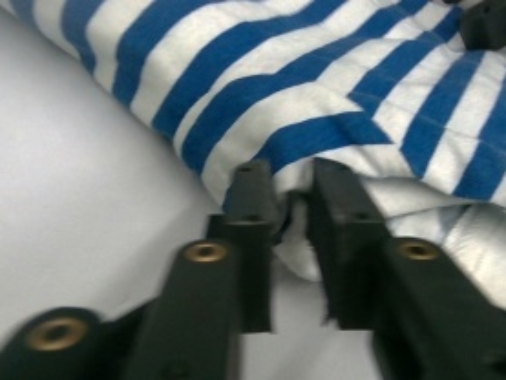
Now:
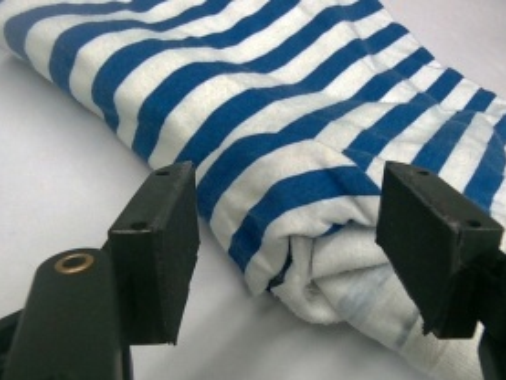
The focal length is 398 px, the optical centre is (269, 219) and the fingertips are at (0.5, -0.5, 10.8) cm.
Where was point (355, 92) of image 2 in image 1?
[357, 27]
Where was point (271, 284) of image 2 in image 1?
[271, 242]
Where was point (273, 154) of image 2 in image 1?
[270, 99]
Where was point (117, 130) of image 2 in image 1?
[94, 72]
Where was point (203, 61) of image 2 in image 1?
out of view
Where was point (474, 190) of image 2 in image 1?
[490, 133]
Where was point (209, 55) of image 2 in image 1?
out of view
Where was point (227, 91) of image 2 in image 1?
[216, 24]
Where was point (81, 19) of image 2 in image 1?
out of view
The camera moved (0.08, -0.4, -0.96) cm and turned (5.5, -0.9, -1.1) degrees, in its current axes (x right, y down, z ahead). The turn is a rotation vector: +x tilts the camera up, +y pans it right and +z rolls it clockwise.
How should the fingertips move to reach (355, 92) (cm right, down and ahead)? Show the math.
Same point in image 1: (357, 27)
Lens distortion: small
Corrected for the turn = (357, 27) rotated by (-5.5, 0.9, 1.1) degrees = (363, 73)
Parallax in y = 73 - 92 = -19 px
Pixels from centre = 73 - 219 = -146 px
Depth = (focal length * move down - pixels from centre * move ahead) / parallax = (398 * (-0.4) - (-146) * (-0.96)) / (-19) = (-159.2 - 140.16) / (-19) = -299.36 / (-19) = 15.8 cm
Right of the camera = (x - centre x) * depth / focal length = (355 - 269) * 15.8 / 398 = 3.4 cm
Down from the camera = (y - centre y) * depth / focal length = (92 - 219) * 15.8 / 398 = -5.0 cm
Offset = (right, down, depth) - fingertips = (3.4, -5.0, 15.8) - (0.5, -0.5, 10.8) = (2.9, -4.5, 5.0) cm
Is that point where the fingertips would close? no
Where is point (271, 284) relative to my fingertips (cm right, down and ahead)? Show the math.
Same point in image 1: (271, 242)
Lens distortion: small
Corrected for the turn = (271, 242) rotated by (-5.5, 0.9, 1.1) degrees = (276, 281)
Parallax in x = 276 - 271 = 5 px, too small to triangulate
Depth by eye ≈ 12.5 cm
Right of the camera = (x - centre x) * depth / focal length = (271 - 269) * 12.5 / 398 = 0.1 cm
Down from the camera = (y - centre y) * depth / focal length = (284 - 219) * 12.5 / 398 = 2.0 cm
Offset = (right, down, depth) - fingertips = (0.1, 2.0, 12.5) - (0.5, -0.5, 10.8) = (-0.4, 2.5, 1.7) cm
Is that point where the fingertips would close? no
